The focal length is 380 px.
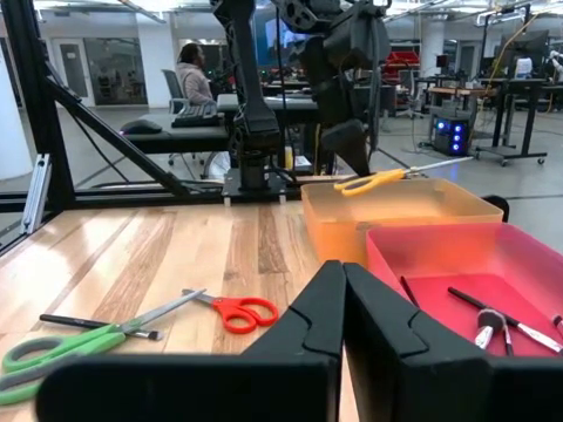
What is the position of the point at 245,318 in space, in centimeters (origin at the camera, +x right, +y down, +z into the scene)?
(-3.6, 11.1, 39.5)

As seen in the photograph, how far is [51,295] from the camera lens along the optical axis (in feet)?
1.49

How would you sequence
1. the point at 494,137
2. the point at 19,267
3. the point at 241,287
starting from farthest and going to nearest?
the point at 494,137 → the point at 19,267 → the point at 241,287

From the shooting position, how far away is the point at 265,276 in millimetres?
485

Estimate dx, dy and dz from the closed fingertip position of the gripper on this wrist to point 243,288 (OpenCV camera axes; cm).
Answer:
(-6.3, 7.4, 34.8)

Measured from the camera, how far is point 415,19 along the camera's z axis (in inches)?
191.58

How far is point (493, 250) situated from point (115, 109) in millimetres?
5040

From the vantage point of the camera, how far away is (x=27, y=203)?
656 millimetres

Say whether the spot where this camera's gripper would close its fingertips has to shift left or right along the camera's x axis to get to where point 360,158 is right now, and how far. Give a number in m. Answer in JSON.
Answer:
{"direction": "right", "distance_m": 0.099}

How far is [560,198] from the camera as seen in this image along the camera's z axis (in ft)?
10.13

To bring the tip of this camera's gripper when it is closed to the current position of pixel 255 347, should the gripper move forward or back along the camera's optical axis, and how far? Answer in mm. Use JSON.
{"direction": "back", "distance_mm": 47}

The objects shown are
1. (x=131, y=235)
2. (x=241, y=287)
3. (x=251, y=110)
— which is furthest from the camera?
(x=251, y=110)

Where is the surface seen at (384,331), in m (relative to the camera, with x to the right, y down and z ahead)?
(0.018, 0.021, 0.064)

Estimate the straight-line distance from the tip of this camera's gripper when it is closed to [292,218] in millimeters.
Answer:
559

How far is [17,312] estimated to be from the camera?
0.43 meters

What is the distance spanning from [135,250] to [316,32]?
1.300 feet

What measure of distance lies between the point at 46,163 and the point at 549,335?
0.78m

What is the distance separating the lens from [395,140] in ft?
16.93

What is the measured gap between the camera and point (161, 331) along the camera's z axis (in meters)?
0.39

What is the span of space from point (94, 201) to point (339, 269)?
2.466ft

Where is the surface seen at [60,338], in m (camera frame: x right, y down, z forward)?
(-0.208, 0.121, 0.371)

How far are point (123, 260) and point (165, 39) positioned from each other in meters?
4.86

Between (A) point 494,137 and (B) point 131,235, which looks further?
(A) point 494,137

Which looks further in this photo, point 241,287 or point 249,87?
point 249,87

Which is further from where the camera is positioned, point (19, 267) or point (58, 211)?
point (58, 211)

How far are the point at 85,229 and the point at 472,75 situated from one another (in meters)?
5.42

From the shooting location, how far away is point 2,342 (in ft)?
1.25
